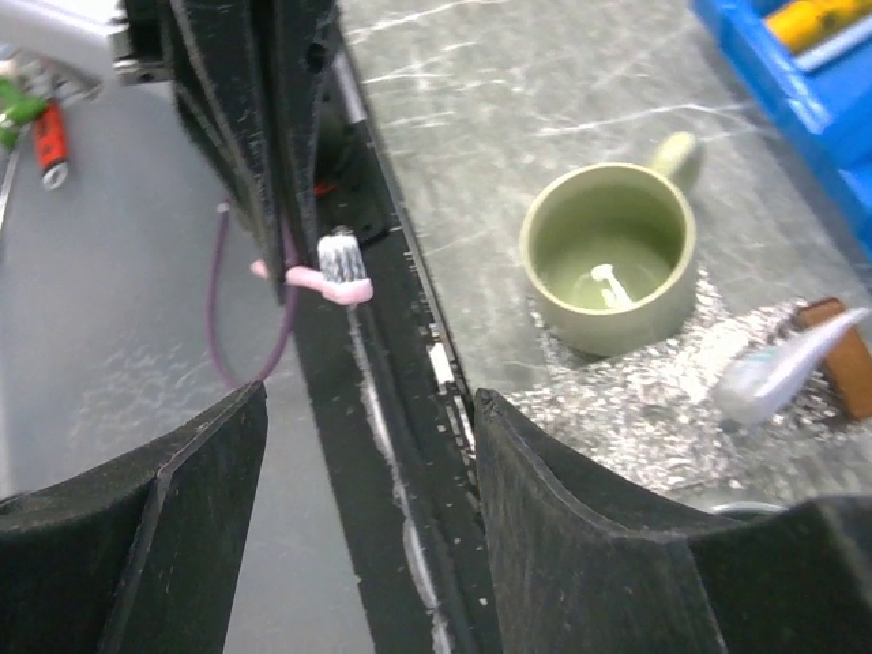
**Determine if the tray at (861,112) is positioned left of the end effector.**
no

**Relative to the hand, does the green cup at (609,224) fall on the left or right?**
right

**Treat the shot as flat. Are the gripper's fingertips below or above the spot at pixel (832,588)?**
above

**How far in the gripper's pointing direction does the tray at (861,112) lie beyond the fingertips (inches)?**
approx. 7.7 in

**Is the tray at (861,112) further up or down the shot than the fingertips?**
up

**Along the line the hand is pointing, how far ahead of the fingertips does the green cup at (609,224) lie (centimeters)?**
approx. 22.8 cm

